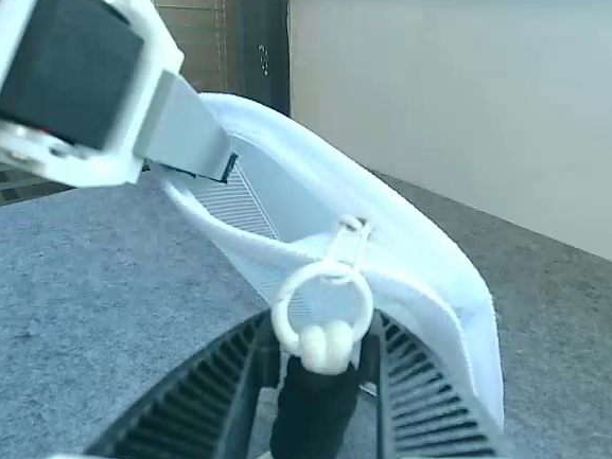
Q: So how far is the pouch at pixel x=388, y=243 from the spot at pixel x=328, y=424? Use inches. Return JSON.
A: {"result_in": 2.0}
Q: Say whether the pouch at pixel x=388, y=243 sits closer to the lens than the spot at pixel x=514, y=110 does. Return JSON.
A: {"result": true}
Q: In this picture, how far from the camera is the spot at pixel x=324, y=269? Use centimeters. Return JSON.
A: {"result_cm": 11.4}
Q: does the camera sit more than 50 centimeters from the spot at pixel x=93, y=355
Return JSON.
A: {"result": false}
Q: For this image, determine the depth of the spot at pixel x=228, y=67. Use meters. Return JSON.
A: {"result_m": 0.730}
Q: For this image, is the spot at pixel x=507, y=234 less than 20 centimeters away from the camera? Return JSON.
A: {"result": false}
